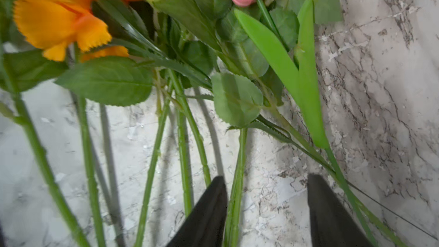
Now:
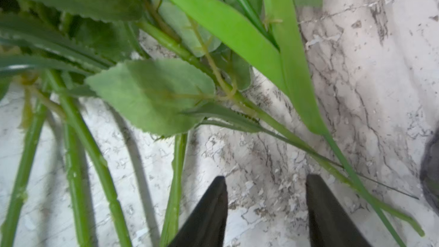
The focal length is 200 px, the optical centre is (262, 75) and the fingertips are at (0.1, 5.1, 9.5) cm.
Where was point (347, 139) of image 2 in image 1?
[379, 129]
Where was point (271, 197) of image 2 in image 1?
[313, 171]
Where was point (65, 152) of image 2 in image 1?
[178, 124]
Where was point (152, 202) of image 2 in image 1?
[227, 164]
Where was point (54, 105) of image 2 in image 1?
[173, 100]
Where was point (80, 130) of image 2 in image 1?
[188, 115]
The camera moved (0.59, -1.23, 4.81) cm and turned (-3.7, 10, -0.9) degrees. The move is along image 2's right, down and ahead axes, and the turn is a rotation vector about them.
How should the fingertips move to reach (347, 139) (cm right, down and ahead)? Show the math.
In image 1: (379, 129)
Lens distortion: small
Without the rotation = (379, 129) rotated by (3.7, -10, 0.9) degrees = (334, 113)
Disparity in y = 113 - 139 = -26 px
Pixels from centre = 113 - 75 = 38 px
Depth = (focal length × move down - pixels from centre × move ahead) / disparity = (200 × (-1.23) - 38 × 4.81) / (-26) = (-246 - 182.78) / (-26) = -428.78 / (-26) = 16.5 cm
Right of the camera ≈ 7.0 cm
Down from the camera ≈ 4.9 cm
Offset = (right, down, depth) - fingertips = (7.0, 4.9, 16.5) - (0.1, 5.1, 9.5) = (6.9, -0.2, 7.0) cm
Between the fingers? no
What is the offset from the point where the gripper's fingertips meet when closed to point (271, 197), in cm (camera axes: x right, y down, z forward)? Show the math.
In image 1: (313, 171)
Lens distortion: small
Without the rotation = (313, 171) rotated by (3.7, -10, 0.9) degrees = (275, 154)
Disparity in y = 154 - 197 = -43 px
Pixels from centre = 154 - 75 = 79 px
Depth = (focal length × move down - pixels from centre × move ahead) / disparity = (200 × (-1.23) - 79 × 4.81) / (-43) = (-246 - 379.99) / (-43) = -625.99 / (-43) = 14.6 cm
Right of the camera ≈ 0.7 cm
Down from the camera ≈ 8.3 cm
Offset = (right, down, depth) - fingertips = (0.7, 8.3, 14.6) - (0.1, 5.1, 9.5) = (0.6, 3.2, 5.1) cm
Between the fingers? no
